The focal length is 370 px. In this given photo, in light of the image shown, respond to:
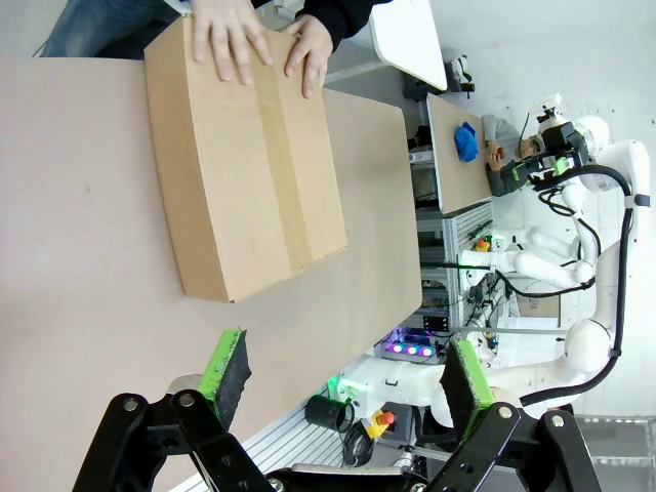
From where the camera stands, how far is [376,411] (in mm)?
995

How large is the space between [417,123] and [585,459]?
3338 millimetres

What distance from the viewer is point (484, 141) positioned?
7.797 feet

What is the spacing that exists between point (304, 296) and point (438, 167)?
4.061ft

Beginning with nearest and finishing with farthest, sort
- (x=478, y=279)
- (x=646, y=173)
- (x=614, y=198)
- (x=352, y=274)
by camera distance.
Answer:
(x=646, y=173) < (x=352, y=274) < (x=478, y=279) < (x=614, y=198)

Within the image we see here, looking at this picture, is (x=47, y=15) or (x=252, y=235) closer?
(x=252, y=235)

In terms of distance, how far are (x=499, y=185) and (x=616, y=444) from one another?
109.90 inches

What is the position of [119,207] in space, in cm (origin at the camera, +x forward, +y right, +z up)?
(40.8, -25.9, 5.5)

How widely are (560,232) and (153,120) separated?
3072mm

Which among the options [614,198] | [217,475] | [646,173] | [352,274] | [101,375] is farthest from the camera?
[614,198]

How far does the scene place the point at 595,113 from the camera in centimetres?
232.3

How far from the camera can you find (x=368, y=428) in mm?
1036

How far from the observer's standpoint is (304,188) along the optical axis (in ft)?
1.741

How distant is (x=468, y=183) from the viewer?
2035 millimetres

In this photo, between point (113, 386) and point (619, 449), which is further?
point (619, 449)

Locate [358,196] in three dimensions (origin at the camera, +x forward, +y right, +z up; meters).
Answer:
(0.828, 0.066, 0.125)

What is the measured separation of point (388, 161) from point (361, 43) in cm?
186.8

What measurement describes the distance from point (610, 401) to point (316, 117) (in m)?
3.783

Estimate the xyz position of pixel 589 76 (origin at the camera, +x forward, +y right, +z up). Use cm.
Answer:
(225.4, 212.2, 142.7)

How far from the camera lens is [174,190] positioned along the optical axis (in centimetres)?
43.1

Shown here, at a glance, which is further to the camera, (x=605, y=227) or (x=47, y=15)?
(x=605, y=227)

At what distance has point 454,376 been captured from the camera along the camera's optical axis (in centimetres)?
12.3

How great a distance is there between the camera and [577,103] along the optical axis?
2.388m
